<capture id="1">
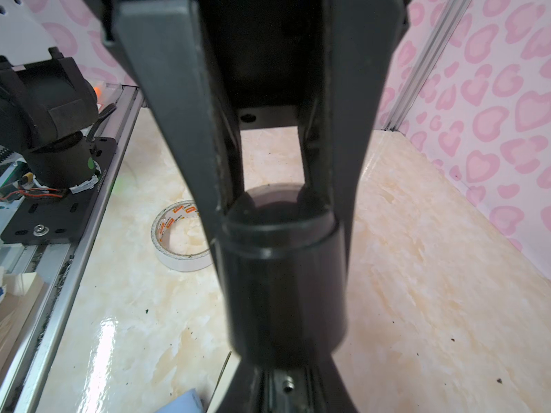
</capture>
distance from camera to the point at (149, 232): 31.1cm
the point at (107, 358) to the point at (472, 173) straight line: 73.7cm
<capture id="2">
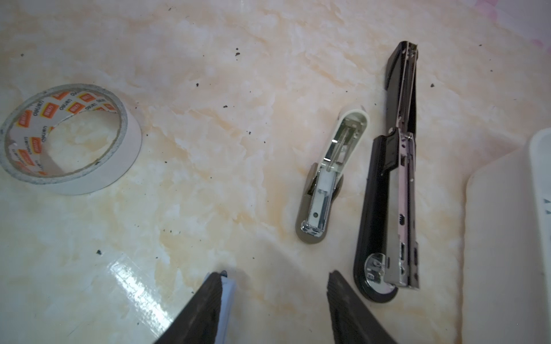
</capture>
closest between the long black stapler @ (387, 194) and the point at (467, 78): the long black stapler @ (387, 194)
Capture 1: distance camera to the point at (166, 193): 36.1cm
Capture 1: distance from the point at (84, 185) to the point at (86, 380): 22.5cm
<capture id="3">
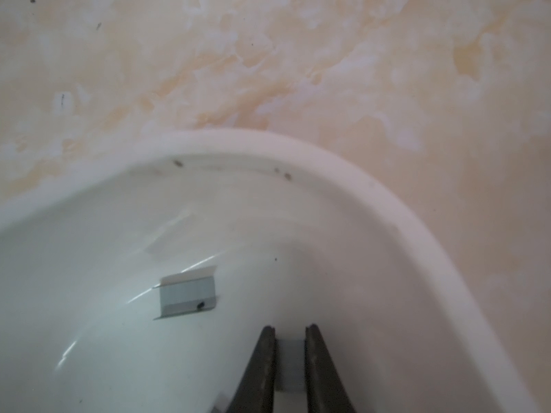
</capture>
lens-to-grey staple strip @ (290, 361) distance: 9.5cm
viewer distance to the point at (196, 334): 10.2cm
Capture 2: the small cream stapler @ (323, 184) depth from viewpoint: 16.9cm
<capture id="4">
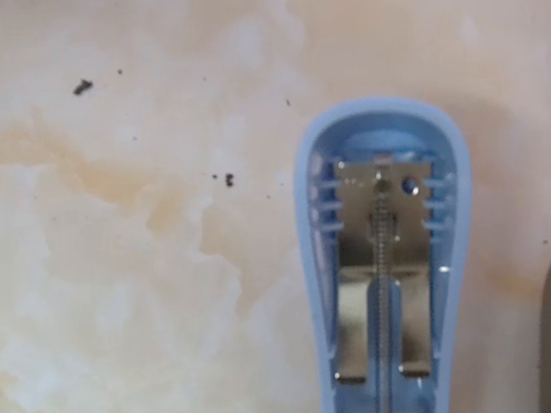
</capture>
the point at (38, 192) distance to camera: 14.2cm
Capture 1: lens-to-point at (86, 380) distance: 20.6cm
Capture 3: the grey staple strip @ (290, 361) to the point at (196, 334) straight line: 4.1cm
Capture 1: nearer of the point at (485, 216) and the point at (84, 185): the point at (84, 185)
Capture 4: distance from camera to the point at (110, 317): 13.1cm
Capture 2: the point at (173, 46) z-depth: 23.5cm
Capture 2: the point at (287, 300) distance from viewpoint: 15.3cm
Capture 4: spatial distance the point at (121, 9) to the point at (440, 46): 7.6cm
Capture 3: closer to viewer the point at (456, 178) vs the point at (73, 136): the point at (456, 178)
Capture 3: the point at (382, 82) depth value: 11.6cm
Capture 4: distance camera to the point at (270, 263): 12.6cm
